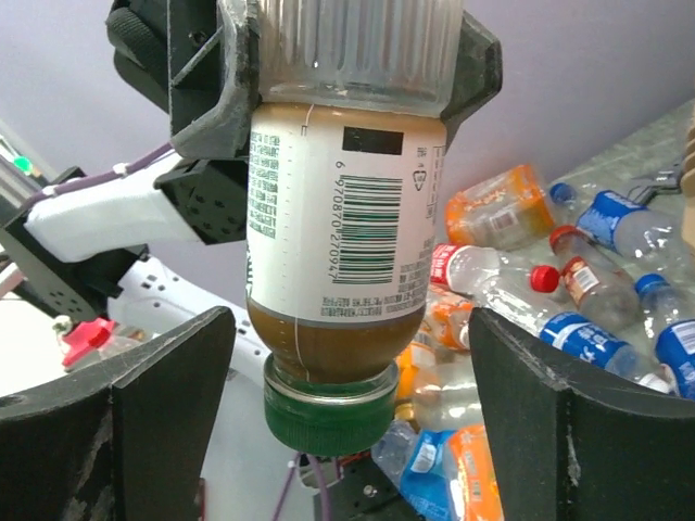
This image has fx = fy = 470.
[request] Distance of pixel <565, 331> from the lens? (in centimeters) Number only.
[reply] 43.6
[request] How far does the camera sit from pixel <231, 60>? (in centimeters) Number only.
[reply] 10.2
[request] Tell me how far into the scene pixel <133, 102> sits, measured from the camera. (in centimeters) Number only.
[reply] 66.4
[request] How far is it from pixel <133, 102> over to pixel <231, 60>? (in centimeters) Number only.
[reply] 64.9
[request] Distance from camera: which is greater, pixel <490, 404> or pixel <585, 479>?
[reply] pixel <490, 404>
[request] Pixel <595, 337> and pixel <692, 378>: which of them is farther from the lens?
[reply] pixel <595, 337>
